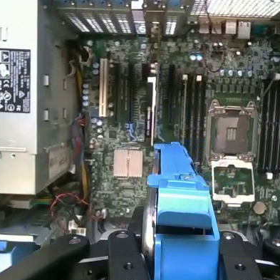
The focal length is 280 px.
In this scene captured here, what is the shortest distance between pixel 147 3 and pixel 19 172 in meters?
0.227

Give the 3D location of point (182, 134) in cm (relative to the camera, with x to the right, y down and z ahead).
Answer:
(6.5, -0.9, 42.4)

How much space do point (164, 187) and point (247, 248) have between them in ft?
0.140

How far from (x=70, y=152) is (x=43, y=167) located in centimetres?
9.6

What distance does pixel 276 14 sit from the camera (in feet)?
1.141

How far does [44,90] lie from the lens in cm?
30.6

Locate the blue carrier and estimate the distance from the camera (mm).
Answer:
[181,222], 103 mm

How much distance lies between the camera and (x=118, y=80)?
41.9 cm

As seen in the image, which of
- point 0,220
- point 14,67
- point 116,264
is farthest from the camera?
point 0,220

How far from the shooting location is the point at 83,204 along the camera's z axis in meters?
0.405

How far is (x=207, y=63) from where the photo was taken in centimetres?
41.1

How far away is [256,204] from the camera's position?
42.8 centimetres

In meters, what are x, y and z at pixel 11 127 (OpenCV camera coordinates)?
(-0.132, -0.012, 0.292)

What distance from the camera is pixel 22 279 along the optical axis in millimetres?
87

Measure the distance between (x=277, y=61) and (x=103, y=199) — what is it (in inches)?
13.25

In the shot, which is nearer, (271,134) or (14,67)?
(14,67)

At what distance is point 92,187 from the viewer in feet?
1.458

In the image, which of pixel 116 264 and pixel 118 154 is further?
pixel 118 154
